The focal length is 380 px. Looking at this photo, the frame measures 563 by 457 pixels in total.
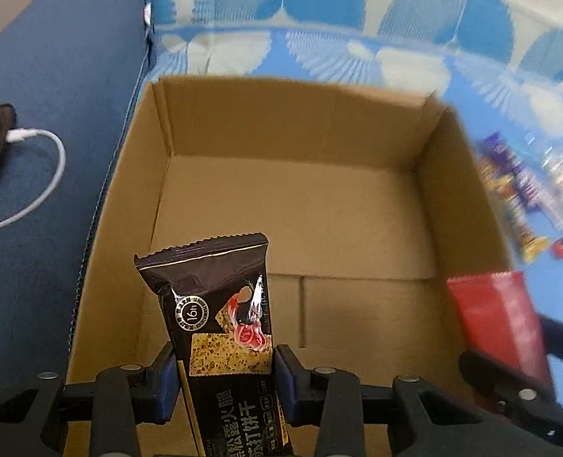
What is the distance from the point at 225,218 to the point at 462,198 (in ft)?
0.72

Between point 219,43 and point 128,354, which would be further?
point 219,43

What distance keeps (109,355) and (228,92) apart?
0.789 ft

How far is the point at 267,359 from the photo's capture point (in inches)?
5.47

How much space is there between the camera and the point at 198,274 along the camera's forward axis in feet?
0.44

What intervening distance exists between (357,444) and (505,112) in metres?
0.65

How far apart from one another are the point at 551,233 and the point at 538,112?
274mm

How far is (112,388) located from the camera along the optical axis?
78mm

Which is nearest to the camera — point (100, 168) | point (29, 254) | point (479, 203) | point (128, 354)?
point (29, 254)

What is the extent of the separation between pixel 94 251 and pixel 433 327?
0.28m

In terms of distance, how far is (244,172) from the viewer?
38.8 cm

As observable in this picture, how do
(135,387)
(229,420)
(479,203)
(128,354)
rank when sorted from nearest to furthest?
1. (135,387)
2. (229,420)
3. (128,354)
4. (479,203)

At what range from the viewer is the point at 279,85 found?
32.2 cm

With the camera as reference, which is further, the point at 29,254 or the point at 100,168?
the point at 100,168

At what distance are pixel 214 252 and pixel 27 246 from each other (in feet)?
0.57

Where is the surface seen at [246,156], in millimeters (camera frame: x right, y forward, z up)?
(-36, 397, 76)

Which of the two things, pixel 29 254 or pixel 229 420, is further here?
pixel 29 254

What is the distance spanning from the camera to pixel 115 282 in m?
0.24

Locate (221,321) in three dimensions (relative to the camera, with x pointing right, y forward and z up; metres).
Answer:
(-0.022, 0.134, -0.034)

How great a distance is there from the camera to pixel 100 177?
1.074 feet

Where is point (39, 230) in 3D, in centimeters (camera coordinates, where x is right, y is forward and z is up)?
(-17.2, 23.4, 0.1)

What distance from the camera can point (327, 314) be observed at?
31.6 centimetres

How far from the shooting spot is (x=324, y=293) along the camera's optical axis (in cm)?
32.7
